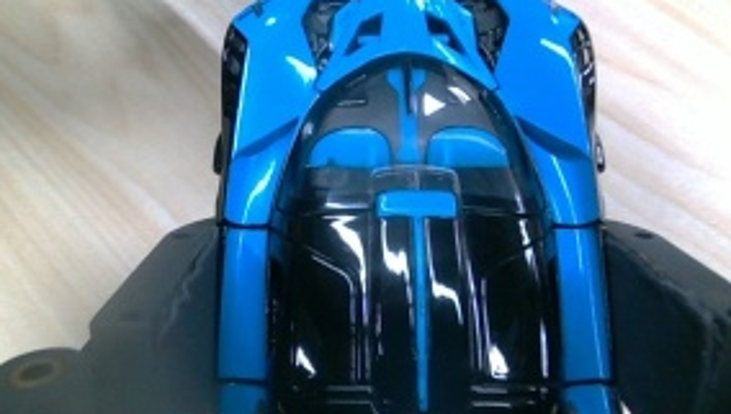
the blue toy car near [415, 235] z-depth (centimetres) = 7.3
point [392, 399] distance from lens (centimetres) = 6.8
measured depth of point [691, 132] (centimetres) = 17.9
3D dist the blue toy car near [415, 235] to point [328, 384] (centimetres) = 2.2
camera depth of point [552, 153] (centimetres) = 8.2
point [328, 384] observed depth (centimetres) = 7.1
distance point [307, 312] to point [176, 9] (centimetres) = 16.5
